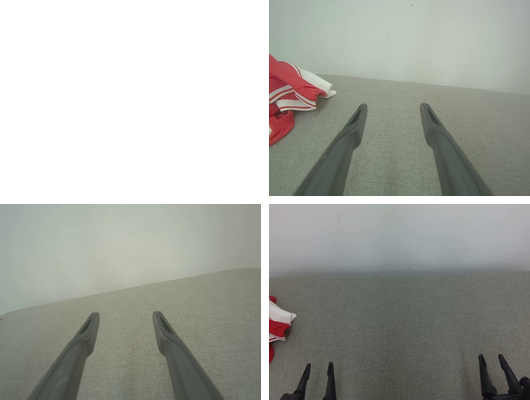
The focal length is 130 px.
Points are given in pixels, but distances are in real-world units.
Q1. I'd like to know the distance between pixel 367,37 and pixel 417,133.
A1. About 47.7 centimeters.

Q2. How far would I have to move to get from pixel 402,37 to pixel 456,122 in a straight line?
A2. About 42.6 centimeters.

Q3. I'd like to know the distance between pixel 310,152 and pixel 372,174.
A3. About 10.4 centimeters.

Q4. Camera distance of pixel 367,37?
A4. About 55.7 centimeters.

